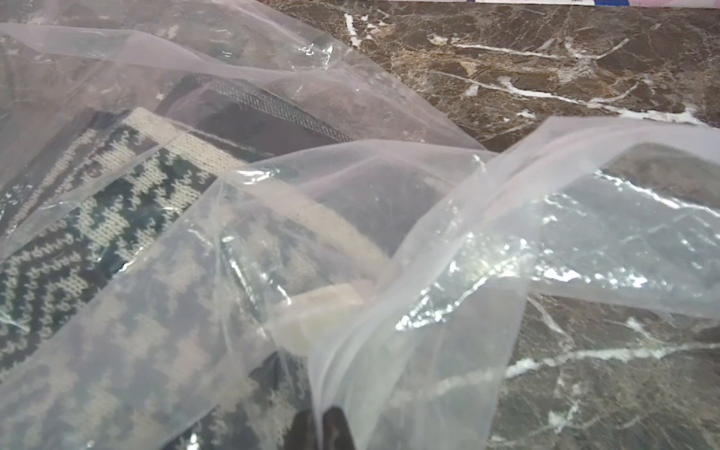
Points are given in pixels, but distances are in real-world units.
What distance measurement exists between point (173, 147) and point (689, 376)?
288 millimetres

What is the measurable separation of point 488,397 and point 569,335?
0.058m

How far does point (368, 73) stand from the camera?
0.329 metres

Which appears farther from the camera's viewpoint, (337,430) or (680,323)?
(680,323)

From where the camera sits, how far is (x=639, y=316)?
0.849 ft

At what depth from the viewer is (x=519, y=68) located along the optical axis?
1.132ft

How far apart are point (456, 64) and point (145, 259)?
0.874 feet

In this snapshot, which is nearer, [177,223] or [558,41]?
[177,223]

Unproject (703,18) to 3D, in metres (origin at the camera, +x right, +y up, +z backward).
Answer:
(0.297, 0.171, -0.392)

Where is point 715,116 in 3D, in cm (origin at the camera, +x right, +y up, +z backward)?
(25.8, 7.6, -33.5)

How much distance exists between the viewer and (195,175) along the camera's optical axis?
201 mm

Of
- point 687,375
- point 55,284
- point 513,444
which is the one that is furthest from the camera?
point 687,375

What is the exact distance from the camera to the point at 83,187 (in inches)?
7.66

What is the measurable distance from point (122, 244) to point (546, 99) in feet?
0.990

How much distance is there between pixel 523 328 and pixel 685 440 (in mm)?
83

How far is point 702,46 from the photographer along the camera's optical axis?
373 mm

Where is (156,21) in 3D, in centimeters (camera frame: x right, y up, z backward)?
(-17.5, 16.3, -33.9)

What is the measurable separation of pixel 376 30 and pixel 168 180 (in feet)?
0.756

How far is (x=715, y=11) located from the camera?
1.304ft

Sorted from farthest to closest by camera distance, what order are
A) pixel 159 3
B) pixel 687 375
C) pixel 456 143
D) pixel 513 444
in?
pixel 159 3 → pixel 456 143 → pixel 687 375 → pixel 513 444

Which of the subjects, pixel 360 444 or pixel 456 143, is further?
pixel 456 143

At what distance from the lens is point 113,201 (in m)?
0.194

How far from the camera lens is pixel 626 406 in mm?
236
